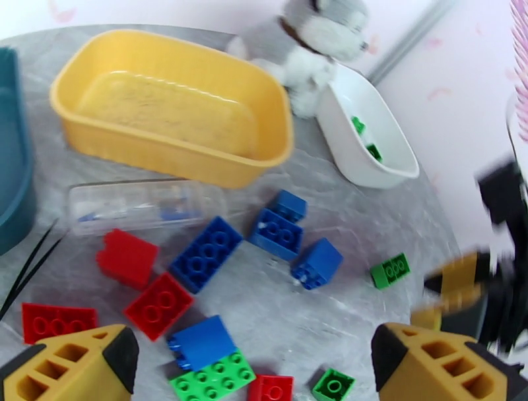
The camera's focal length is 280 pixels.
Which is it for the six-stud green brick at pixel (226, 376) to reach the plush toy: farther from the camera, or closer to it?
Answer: Farther
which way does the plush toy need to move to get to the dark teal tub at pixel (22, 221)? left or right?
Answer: Left
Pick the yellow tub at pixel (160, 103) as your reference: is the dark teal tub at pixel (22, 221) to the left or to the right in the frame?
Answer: Left
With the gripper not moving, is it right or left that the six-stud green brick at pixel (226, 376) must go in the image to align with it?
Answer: Right
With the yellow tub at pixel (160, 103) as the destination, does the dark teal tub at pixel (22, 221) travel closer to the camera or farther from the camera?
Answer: Farther
